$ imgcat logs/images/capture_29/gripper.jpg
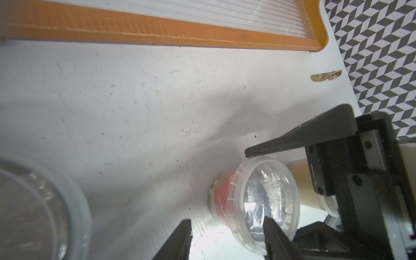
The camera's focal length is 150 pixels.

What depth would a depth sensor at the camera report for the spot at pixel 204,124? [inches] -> 6.7 in.
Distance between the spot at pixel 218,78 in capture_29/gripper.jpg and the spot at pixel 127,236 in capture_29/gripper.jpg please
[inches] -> 7.2 in.
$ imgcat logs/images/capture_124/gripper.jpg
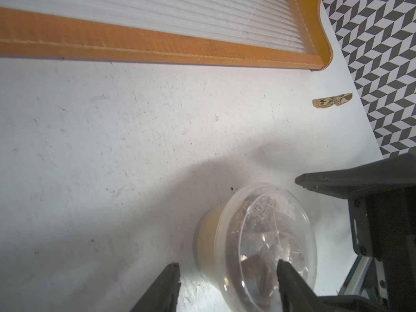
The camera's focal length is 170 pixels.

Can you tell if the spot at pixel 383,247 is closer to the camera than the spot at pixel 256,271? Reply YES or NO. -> NO.
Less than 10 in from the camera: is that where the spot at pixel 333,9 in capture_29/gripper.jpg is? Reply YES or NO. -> NO.
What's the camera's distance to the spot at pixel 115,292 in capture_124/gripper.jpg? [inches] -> 4.2 in.
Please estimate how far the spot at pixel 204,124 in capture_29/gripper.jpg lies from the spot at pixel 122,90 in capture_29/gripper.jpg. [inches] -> 3.3 in.
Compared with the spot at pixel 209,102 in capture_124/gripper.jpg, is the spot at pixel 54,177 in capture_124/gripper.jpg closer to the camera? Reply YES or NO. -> YES.
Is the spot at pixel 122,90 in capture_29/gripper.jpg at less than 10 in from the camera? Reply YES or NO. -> YES.
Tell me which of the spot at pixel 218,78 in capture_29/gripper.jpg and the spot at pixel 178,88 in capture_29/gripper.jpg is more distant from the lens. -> The spot at pixel 218,78 in capture_29/gripper.jpg.
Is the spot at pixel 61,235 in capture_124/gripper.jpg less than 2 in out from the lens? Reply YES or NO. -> NO.
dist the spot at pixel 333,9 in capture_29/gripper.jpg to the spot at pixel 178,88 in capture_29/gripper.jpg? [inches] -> 28.5 in.
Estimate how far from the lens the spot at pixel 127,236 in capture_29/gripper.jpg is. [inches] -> 4.5 in.
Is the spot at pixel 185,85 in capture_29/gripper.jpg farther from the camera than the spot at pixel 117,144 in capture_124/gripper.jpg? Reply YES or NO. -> YES.
